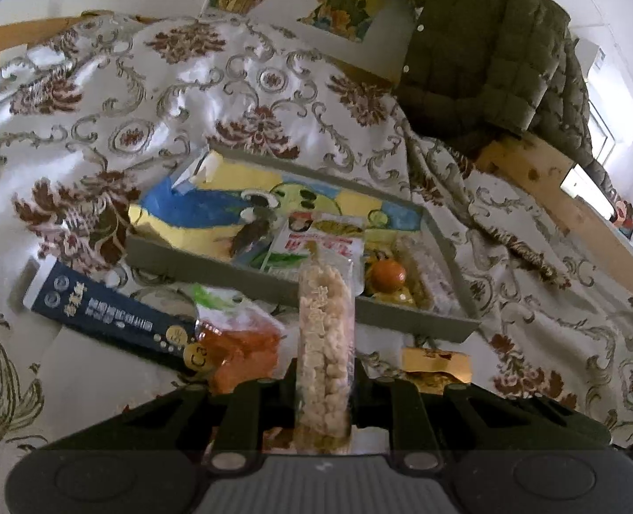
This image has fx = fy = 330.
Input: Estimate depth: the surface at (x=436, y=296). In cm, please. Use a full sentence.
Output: The range from the camera to the surface at (x=436, y=296) is 31.3 centimeters.
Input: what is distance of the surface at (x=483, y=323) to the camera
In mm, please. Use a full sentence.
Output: The surface at (x=483, y=323) sits 360 millimeters from the camera.
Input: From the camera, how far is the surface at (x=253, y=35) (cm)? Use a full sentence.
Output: The camera sees the surface at (x=253, y=35) at a depth of 58.6 centimeters.
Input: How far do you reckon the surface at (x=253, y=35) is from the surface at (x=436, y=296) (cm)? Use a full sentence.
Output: The distance of the surface at (x=253, y=35) from the surface at (x=436, y=296) is about 64.8 centimeters.
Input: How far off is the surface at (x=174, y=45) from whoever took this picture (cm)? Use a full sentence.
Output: Seen from the camera, the surface at (x=174, y=45) lies at a depth of 48.6 centimeters.
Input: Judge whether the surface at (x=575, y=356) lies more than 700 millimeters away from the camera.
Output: No
